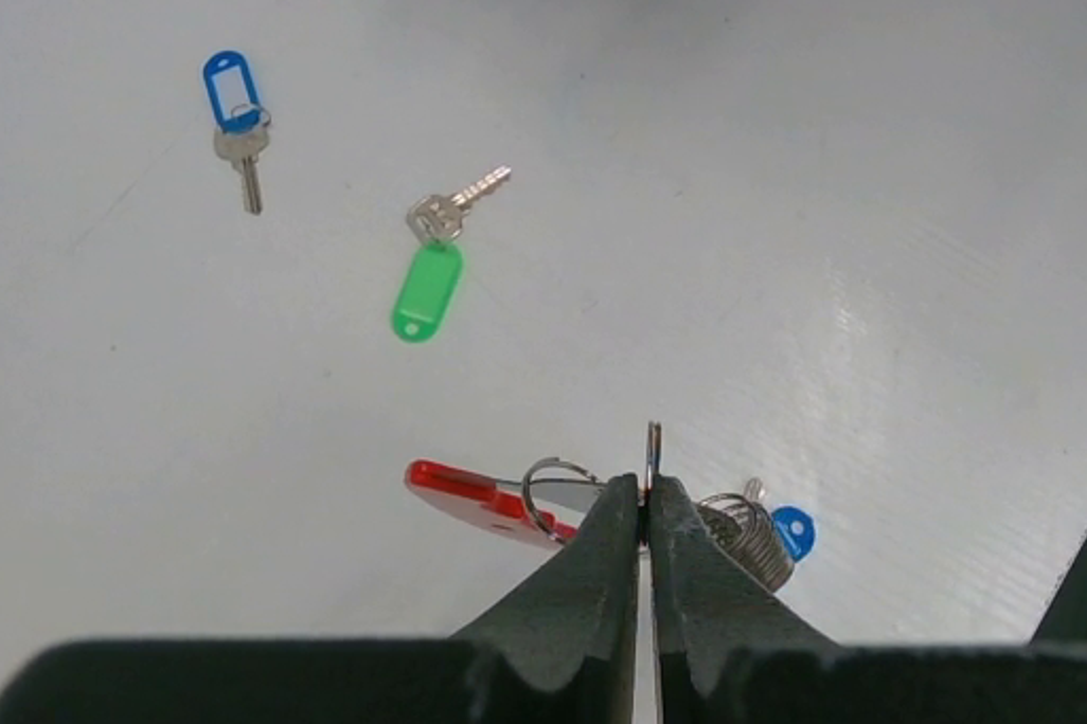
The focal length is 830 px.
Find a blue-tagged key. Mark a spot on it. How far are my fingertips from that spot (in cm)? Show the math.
Where the fingertips would meet: pixel (643, 494), depth: about 14.9 cm
Blue-tagged key: pixel (793, 532), depth: about 33.8 cm
Ahead = object depth - fingertip depth = 33.8 - 14.9 = 18.9 cm
Right of the fingertips: about 5.9 cm
Down from the fingertips: about 3.7 cm
Straight-line distance = sqrt(ahead^2 + right^2 + down^2) = sqrt(18.9^2 + 5.9^2 + 3.7^2) = 20.1 cm
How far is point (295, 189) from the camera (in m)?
0.388
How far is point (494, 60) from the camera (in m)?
0.404
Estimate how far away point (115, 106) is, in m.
0.403
